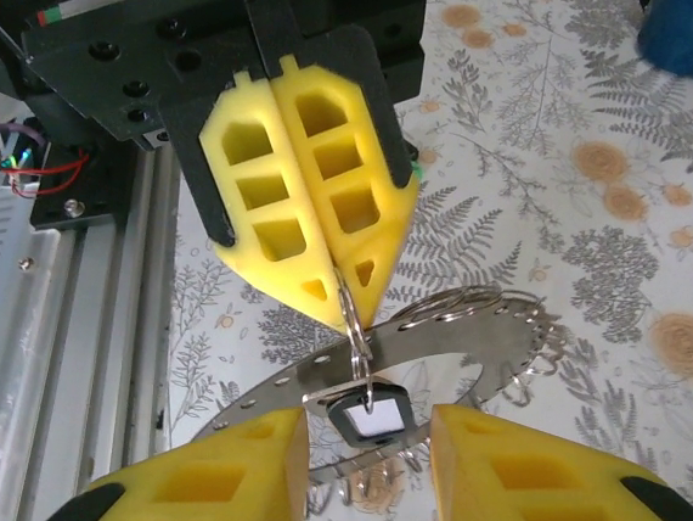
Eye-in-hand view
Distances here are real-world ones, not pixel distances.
The Euclidean distance from the point at (474, 452) to the point at (123, 341) measures 28.7 cm.
The camera's distance to the point at (123, 341) is greater than its distance to the point at (237, 452) by 23.3 cm.
From the viewpoint of this photo, the point at (54, 118) is 35.6 cm away.
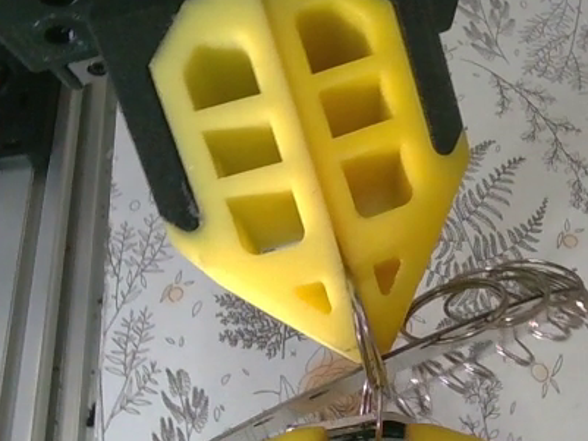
The Euclidean distance from the point at (581, 425) to the point at (119, 410) measures 20.8 cm.
From the viewpoint of this photo, the point at (119, 410) is 26.9 cm away.
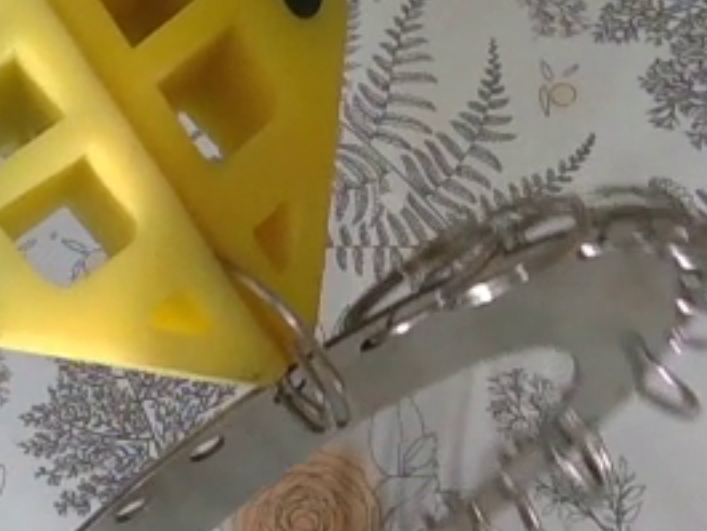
The Euclidean distance from the point at (174, 174) to the point at (209, 329) measures 1.5 cm.
From the viewpoint of this photo, the point at (518, 502) is 26.1 cm away.
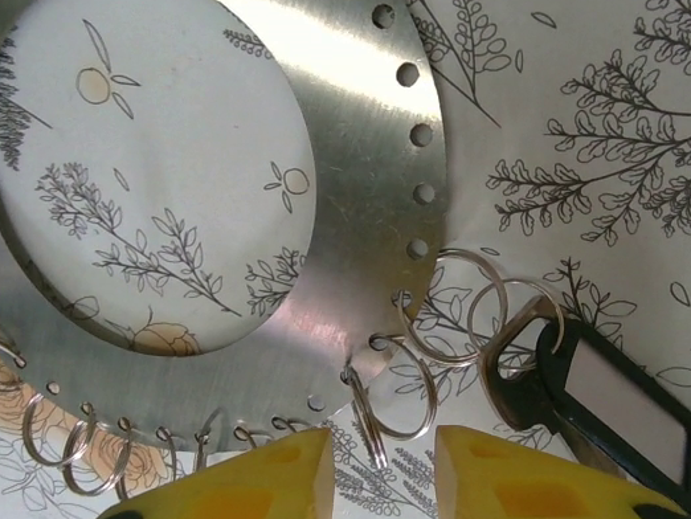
The Euclidean distance from the point at (171, 36) to the point at (142, 57) measures 0.9 cm.
From the viewpoint of this photo, the point at (21, 231) is 13.7 cm away.
